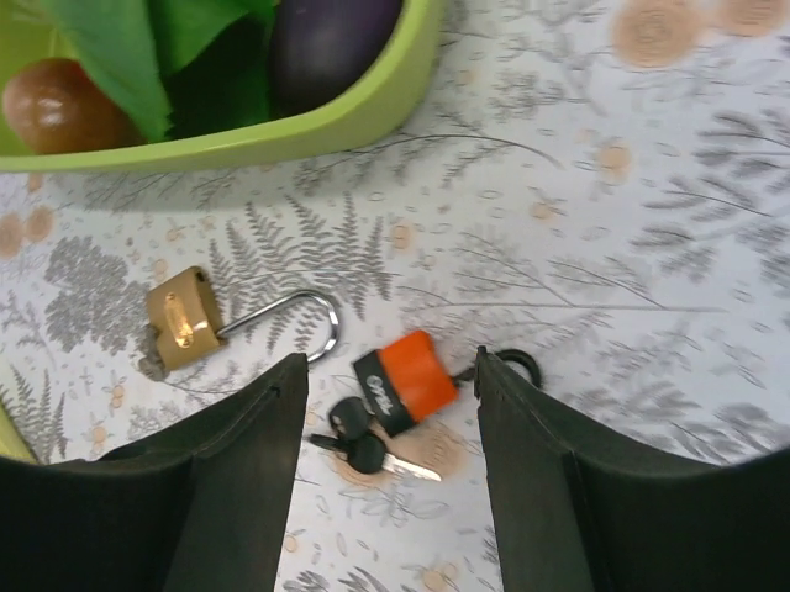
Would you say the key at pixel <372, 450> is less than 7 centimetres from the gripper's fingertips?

No.

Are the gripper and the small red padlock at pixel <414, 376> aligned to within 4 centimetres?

No.

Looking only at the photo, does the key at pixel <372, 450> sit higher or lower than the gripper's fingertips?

Lower.

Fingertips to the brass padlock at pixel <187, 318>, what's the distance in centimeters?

20.7

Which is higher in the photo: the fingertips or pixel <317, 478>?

The fingertips.

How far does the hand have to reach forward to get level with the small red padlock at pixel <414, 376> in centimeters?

4.7

